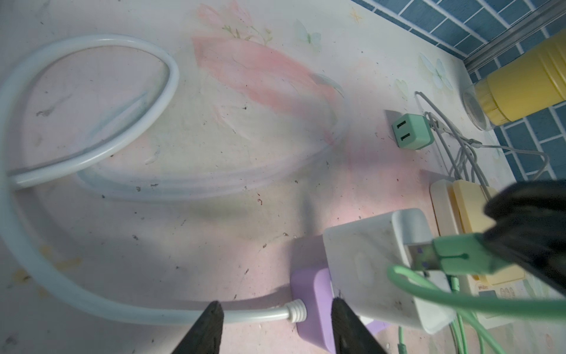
the white adapter near x=367, y=263 left/right of gripper:
right
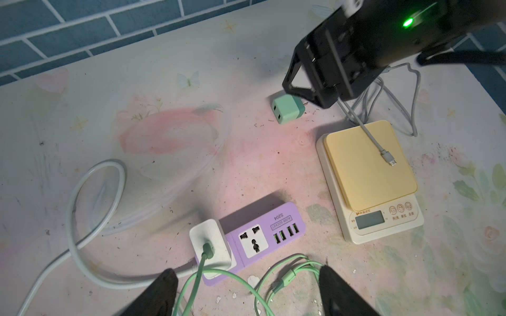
the purple plastic power strip near x=262, y=235 left/right of gripper:
right
